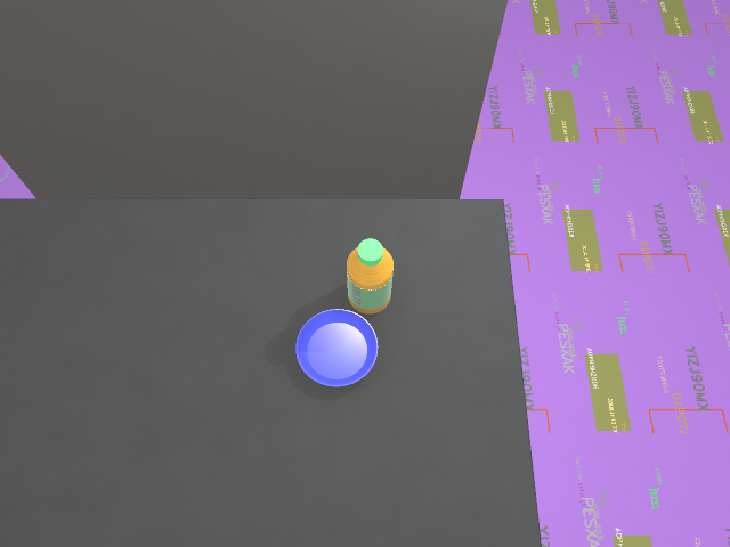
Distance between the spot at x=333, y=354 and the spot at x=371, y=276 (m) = 0.128
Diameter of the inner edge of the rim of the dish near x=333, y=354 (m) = 0.103
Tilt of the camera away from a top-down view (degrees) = 26
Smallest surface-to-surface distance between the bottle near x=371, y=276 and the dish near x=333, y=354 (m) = 0.010
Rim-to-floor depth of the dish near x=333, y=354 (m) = 0.014
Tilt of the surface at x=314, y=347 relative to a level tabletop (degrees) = 1
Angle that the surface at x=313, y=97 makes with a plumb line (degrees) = 0
